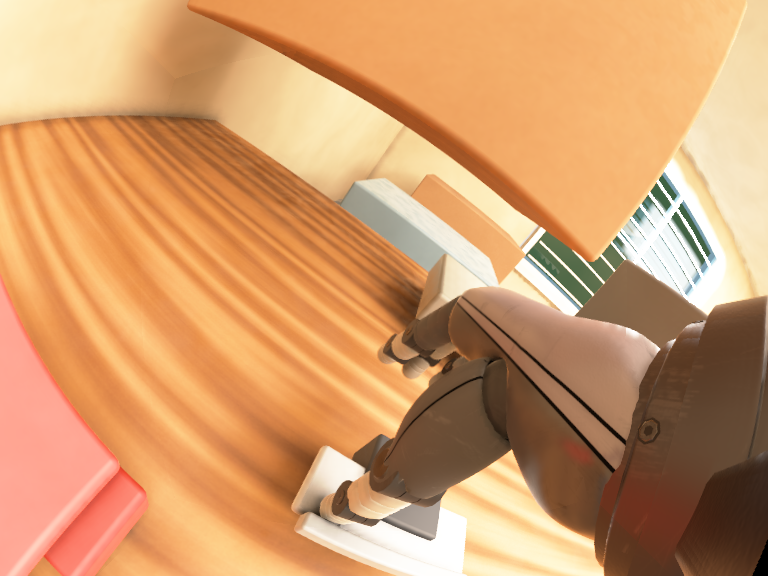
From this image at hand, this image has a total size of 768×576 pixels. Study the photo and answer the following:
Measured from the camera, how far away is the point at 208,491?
5.07 inches

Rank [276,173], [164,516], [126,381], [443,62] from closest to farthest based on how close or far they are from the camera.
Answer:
1. [164,516]
2. [126,381]
3. [443,62]
4. [276,173]

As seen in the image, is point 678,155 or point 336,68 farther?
point 678,155

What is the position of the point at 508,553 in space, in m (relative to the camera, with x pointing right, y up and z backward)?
(0.114, -0.244, -0.194)

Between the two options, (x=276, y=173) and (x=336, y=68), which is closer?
(x=336, y=68)

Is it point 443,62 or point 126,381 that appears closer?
point 126,381

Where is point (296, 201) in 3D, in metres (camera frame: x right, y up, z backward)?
(-0.152, 0.150, -0.509)

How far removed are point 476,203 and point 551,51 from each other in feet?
7.66

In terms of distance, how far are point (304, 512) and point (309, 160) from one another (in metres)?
1.38

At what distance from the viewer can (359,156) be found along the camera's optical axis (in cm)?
187.9

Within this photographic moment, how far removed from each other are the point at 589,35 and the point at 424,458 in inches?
11.54

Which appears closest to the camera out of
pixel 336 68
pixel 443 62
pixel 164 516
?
pixel 164 516

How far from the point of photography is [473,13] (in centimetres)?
16.2

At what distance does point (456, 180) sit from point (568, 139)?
90.87 inches

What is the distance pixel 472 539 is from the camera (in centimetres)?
19.4

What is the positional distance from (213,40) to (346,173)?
59.56 inches

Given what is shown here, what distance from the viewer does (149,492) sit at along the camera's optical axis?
0.345 feet

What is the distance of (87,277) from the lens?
16.3cm

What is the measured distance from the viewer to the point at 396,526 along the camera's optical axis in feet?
0.43

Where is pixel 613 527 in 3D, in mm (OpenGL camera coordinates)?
(34, -36, -27)

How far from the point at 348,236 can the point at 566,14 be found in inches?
17.75

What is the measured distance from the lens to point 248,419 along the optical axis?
18.3 cm

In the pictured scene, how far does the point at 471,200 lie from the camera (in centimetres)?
235.4
